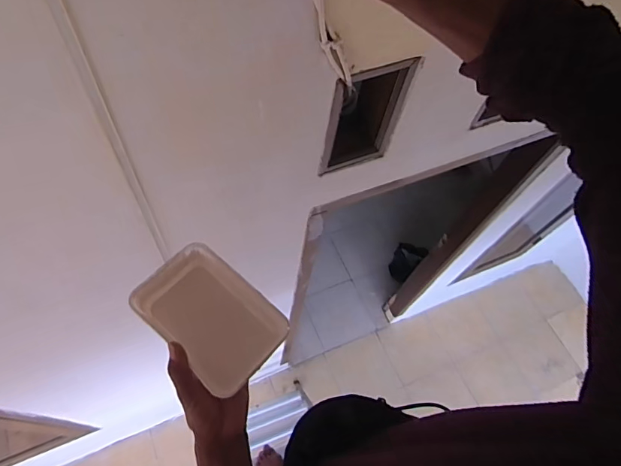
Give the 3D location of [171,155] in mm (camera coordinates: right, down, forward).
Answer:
(-219, -121, 663)

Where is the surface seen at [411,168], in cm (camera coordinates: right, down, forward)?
(24.5, -15.7, 106.2)

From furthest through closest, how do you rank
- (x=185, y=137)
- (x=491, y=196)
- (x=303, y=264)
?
(x=491, y=196) > (x=303, y=264) > (x=185, y=137)

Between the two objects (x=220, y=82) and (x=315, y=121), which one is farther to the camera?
(x=315, y=121)

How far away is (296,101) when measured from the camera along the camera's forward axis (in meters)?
0.667

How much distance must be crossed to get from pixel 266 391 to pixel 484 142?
2170 millimetres

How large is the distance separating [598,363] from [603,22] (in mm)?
232

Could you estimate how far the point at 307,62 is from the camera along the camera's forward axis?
1.964 ft

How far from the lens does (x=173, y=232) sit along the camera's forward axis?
820mm

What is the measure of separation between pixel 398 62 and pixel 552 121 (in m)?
0.412

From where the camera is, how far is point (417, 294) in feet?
9.023

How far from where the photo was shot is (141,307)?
1.647ft

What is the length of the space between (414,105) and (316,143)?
332 millimetres

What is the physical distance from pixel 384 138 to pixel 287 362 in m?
2.230

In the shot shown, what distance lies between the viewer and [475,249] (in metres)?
2.296

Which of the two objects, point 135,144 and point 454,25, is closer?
point 454,25

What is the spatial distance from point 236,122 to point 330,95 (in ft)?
0.522

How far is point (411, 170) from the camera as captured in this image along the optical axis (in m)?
1.065

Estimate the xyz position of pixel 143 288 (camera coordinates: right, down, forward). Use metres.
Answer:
(-0.199, 0.065, 0.499)

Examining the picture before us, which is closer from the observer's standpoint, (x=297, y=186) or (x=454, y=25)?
(x=454, y=25)

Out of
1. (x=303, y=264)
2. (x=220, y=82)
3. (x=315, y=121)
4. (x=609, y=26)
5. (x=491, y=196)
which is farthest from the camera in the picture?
(x=491, y=196)

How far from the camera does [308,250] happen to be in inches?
48.21

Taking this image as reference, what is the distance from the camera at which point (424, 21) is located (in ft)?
1.035
